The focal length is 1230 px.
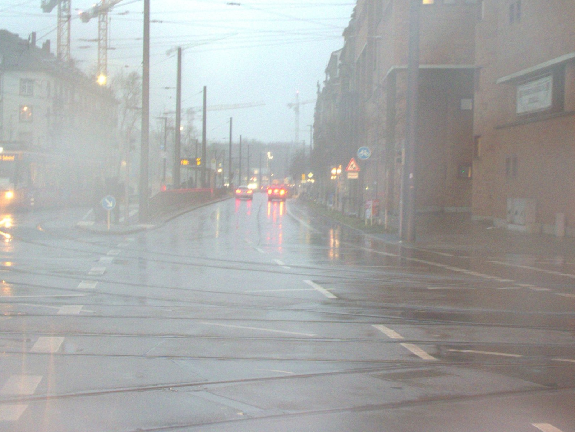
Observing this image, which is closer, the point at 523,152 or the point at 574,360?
the point at 574,360

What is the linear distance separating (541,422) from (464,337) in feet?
16.0

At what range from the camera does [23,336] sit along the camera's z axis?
12.8 m

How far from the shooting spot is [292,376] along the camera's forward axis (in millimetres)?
10277

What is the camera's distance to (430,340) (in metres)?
12.6

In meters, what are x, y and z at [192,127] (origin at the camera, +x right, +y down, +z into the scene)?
(-2.86, -2.63, 37.04)

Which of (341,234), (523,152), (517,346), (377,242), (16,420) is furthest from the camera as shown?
(341,234)

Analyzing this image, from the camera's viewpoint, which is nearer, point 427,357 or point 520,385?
point 520,385

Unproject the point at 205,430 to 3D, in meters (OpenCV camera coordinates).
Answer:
(-0.54, 1.38, 8.02)

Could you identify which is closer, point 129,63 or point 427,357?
point 427,357

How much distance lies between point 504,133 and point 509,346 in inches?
1861

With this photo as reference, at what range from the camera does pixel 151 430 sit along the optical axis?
8027 millimetres

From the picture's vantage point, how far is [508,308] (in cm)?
1585

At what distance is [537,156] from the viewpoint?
50.3 m

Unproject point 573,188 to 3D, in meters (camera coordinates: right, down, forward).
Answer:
(10.43, -1.01, 45.05)

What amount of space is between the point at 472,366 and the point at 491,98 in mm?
49710

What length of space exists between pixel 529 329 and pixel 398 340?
1.98 meters

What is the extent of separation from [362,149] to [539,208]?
845 inches

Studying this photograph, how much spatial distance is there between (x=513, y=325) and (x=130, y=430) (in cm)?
713

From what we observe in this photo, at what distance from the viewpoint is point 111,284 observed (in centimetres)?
3691

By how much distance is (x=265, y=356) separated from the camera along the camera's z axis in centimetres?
1145

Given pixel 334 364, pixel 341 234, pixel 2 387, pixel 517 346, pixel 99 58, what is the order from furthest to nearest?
pixel 341 234, pixel 99 58, pixel 517 346, pixel 334 364, pixel 2 387

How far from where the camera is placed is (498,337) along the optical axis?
1305cm
